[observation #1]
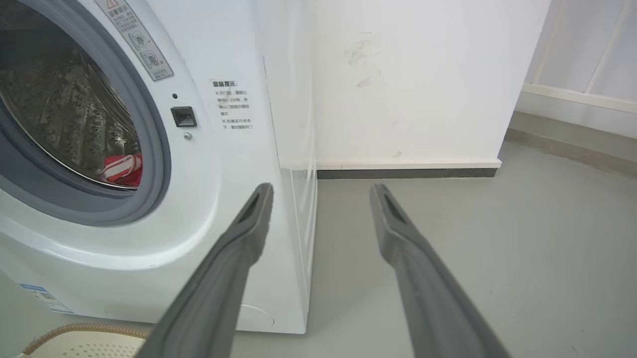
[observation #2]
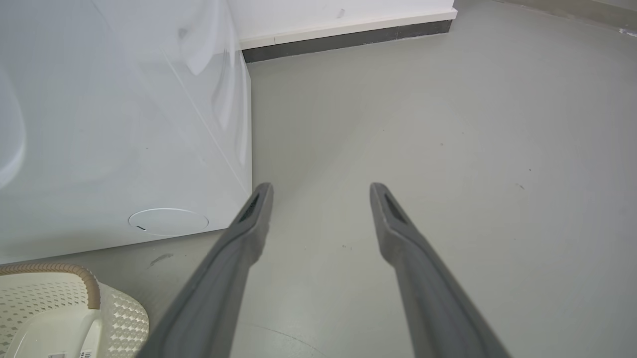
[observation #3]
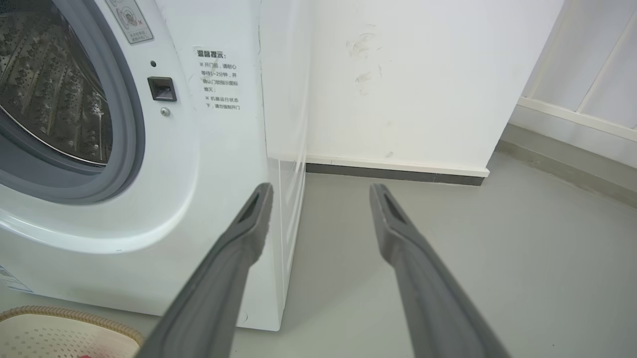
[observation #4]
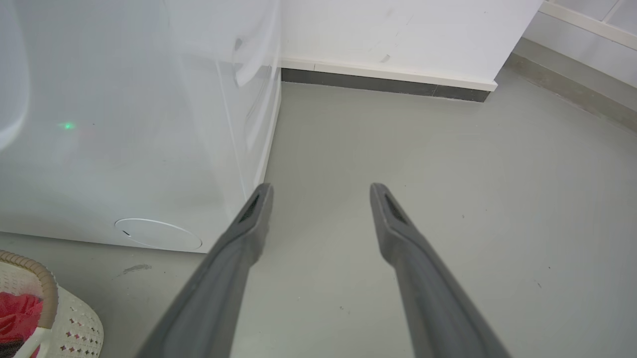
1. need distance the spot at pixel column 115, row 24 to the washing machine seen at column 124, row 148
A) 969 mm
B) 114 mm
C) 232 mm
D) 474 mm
B
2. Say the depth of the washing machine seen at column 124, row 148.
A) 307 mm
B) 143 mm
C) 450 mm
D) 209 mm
D
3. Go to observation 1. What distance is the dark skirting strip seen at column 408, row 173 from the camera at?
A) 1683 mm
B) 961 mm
B
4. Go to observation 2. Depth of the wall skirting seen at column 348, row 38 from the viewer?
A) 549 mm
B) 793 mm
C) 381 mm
B
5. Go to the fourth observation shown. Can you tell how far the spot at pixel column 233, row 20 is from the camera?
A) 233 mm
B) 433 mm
A
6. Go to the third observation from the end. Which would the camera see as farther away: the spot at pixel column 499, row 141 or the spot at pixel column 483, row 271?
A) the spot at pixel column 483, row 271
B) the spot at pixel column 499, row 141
B
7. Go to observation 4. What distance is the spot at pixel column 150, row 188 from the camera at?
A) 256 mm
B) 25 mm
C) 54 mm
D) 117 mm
A
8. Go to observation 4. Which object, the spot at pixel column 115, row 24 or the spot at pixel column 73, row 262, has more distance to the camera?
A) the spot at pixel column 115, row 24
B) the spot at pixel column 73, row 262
B
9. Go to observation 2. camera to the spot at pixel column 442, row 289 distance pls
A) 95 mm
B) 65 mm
B
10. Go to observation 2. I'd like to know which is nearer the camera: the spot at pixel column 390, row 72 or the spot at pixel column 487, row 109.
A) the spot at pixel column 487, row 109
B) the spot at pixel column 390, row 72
A
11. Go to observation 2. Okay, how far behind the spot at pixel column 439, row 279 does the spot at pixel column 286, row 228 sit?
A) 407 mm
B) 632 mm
A
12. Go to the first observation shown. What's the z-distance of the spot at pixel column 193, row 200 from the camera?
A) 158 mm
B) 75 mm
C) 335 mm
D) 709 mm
C
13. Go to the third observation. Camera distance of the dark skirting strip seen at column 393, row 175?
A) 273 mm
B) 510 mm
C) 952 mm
C
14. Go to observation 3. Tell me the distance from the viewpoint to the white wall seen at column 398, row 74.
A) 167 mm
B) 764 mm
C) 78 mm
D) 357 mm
B
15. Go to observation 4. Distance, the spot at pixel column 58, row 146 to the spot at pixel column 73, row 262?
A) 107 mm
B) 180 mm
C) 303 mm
C
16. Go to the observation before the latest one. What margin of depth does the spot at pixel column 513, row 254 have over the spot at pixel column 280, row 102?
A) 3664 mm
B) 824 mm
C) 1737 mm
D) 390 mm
D
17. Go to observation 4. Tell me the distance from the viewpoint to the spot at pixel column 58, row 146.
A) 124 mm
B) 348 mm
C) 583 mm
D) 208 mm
D
